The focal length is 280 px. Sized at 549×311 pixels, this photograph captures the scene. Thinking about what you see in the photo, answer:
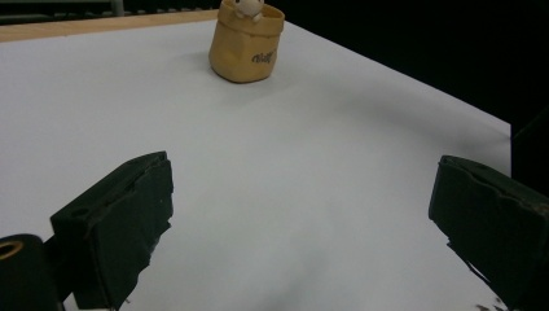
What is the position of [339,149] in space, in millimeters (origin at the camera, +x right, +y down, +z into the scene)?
(66, -6, 286)

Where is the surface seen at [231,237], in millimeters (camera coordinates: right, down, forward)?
(-28, 53, 182)

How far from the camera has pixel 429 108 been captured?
0.418 m

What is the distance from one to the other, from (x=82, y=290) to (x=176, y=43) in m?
0.393

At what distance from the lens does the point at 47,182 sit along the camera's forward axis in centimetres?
18.2

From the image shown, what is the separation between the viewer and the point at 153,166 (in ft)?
0.265

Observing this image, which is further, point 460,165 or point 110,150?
point 110,150

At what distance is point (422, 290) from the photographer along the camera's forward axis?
7.27 inches

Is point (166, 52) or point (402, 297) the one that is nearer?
point (402, 297)

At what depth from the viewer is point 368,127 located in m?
0.333

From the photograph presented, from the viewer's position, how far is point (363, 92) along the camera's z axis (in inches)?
16.03

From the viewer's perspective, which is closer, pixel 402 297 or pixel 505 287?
pixel 505 287

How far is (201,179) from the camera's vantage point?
0.214 metres

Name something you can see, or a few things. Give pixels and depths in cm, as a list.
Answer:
- small tan pouch-shaped holder (247,44): 31.2 cm

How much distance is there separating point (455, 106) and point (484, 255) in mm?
453

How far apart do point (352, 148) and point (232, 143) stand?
0.412ft

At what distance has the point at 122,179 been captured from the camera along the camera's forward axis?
72mm

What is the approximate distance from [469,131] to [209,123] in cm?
35.5
